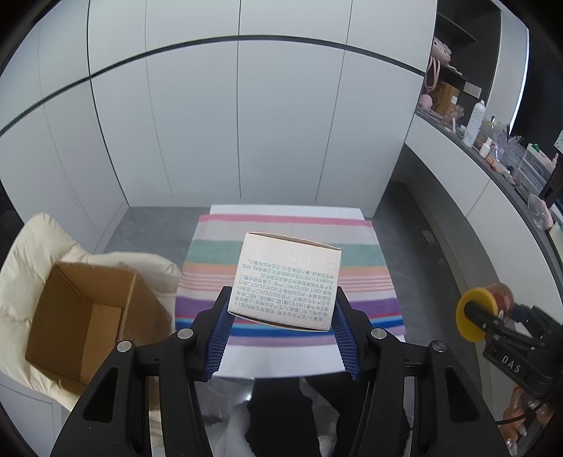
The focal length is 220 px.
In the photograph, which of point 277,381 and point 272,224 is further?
point 272,224

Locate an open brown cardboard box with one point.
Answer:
(88,316)

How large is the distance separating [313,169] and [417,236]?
0.903m

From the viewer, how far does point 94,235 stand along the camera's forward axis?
972mm

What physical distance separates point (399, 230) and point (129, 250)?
5.841ft

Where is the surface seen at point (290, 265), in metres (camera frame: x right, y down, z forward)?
(0.005, 0.013, 0.099)

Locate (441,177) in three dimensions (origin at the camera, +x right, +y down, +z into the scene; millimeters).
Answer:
(687, -255, 715)

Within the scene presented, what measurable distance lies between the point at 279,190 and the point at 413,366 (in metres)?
1.251

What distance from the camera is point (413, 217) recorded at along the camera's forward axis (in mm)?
1483

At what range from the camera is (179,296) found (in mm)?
491

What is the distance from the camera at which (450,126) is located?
2.339ft

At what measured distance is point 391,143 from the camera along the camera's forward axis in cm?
99.3

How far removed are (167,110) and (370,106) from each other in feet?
3.303

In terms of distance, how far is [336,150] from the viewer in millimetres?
1051

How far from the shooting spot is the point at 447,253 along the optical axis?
1219 millimetres

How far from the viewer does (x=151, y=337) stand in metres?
0.362

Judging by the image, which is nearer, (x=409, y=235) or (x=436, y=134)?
(x=436, y=134)

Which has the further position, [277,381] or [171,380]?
[277,381]

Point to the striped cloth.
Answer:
(211, 299)
